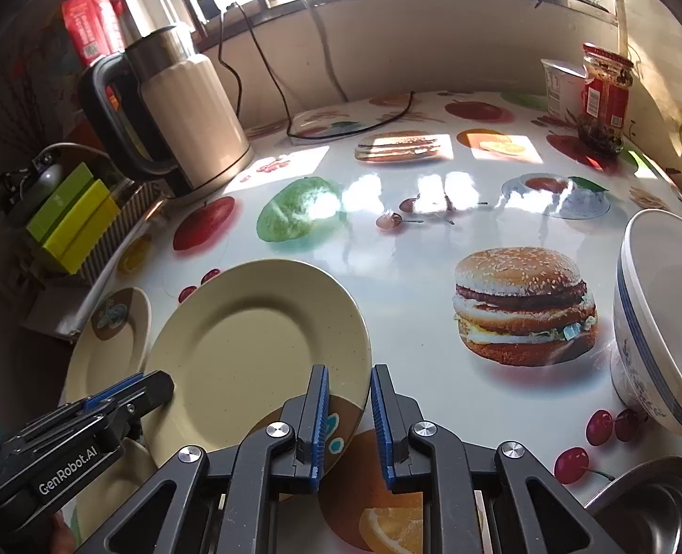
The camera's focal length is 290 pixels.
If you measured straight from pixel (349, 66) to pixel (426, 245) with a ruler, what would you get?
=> About 42.6 centimeters
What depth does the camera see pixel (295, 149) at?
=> About 34.0 centimeters
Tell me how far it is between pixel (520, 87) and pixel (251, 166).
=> About 47.9 centimeters
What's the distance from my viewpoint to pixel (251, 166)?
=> About 34.3 centimeters
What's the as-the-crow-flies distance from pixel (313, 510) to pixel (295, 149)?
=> About 36.3 centimeters
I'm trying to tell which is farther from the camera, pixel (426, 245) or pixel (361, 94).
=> Pixel (361, 94)
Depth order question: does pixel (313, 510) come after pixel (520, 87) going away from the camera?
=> Nope
